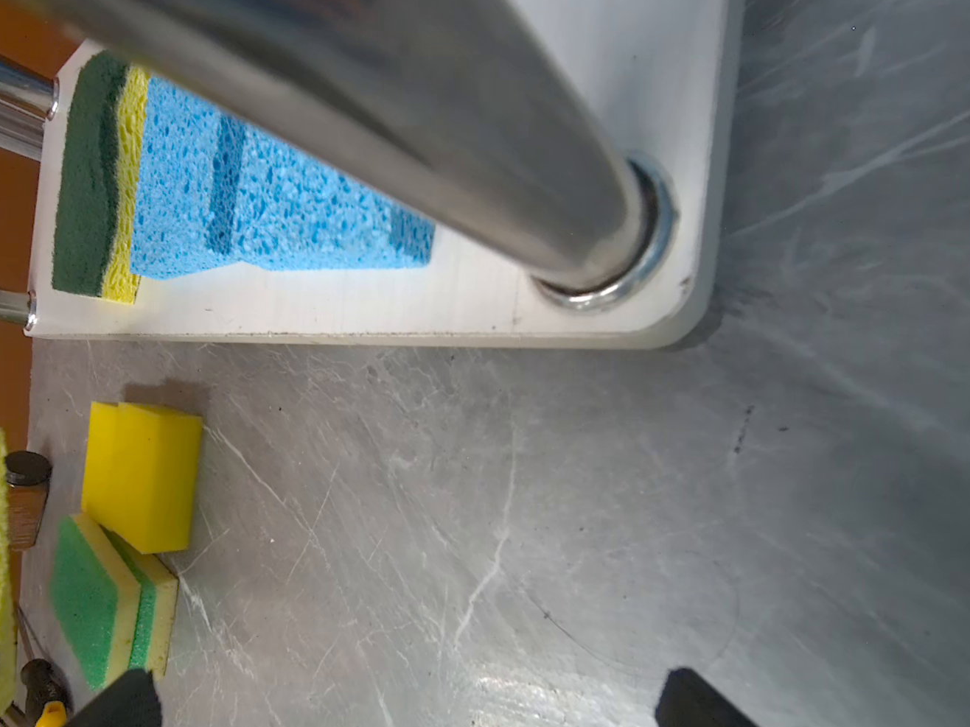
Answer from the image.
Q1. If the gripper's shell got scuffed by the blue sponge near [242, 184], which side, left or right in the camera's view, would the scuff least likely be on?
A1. right

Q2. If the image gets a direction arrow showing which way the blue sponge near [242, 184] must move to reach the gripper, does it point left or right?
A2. right

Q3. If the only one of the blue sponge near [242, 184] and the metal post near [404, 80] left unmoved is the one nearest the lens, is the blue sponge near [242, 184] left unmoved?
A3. no

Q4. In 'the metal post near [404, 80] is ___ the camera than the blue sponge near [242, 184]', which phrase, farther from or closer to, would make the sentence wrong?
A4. farther from

